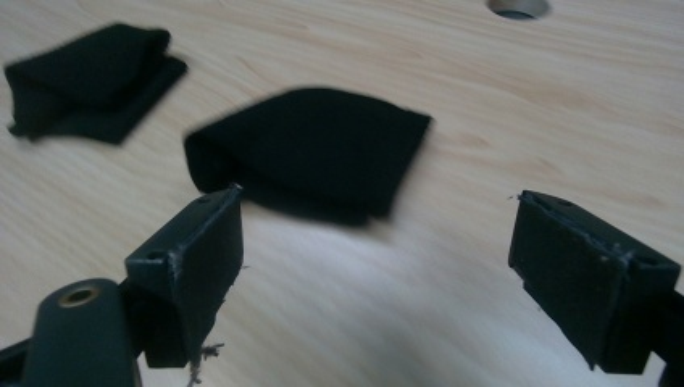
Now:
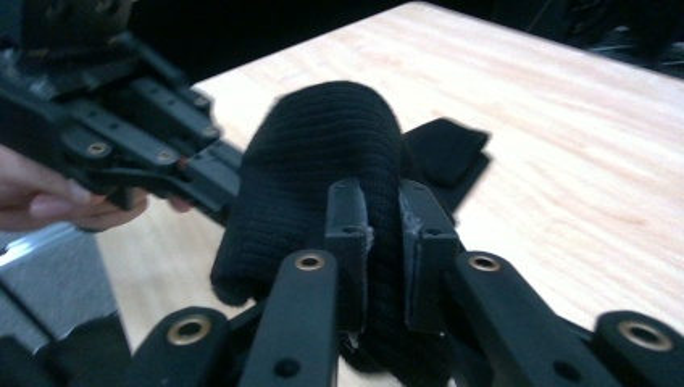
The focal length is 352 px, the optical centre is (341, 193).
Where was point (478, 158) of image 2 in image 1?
[163, 64]
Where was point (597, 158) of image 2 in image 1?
[316, 37]
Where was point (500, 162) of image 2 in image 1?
[204, 65]
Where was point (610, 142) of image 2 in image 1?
[334, 18]
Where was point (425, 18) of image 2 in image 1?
out of view
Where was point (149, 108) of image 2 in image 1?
out of view
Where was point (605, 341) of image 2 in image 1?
on the gripper
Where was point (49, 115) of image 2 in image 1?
out of view
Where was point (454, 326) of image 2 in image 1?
on the gripper
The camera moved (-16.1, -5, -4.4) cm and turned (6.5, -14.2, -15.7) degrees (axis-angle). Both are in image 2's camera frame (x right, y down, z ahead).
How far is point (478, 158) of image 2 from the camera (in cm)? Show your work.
In image 1: (163, 64)
Lens distortion: small
Corrected for the turn = (163, 64) rotated by (-6.5, 14.2, 15.7) degrees = (296, 88)
Parallax in x = 296 - 478 = -182 px
Pixels from centre = 296 - 341 = -45 px
Depth = (focal length * move right - pixels from centre * move ahead) / parallax = (352 * (-16.1) - (-45) * (-4.4)) / (-182) = (-5667.2 - 198) / (-182) = -5865.2 / (-182) = 32.2 cm
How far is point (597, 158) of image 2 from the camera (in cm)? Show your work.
In image 1: (316, 37)
Lens distortion: small
Corrected for the turn = (316, 37) rotated by (-6.5, 14.2, 15.7) degrees = (440, 90)
Parallax in x = 440 - 597 = -157 px
Pixels from centre = 440 - 341 = 99 px
Depth = (focal length * move right - pixels from centre * move ahead) / parallax = (352 * (-16.1) - 99 * (-4.4)) / (-157) = (-5667.2 - (-435.6)) / (-157) = -5231.6 / (-157) = 33.3 cm
